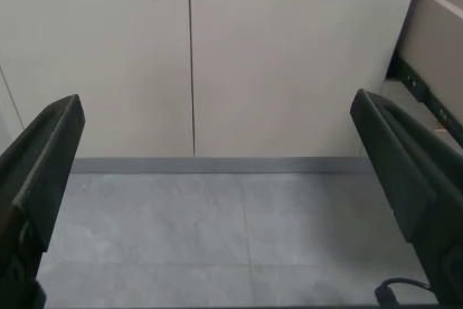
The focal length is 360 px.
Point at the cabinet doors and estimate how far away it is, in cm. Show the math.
Pixel: (305, 27)
Edge pixels: (192, 35), (397, 35)
Size in the image = 397 - 192 = 205 px
True size ≈ 39.9 cm
Distance = focal length · true size / size in the image = 360 · 39.9 / 205 = 70.1 cm
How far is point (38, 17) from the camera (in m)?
0.69
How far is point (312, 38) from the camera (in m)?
0.71
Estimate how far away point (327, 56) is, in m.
0.73
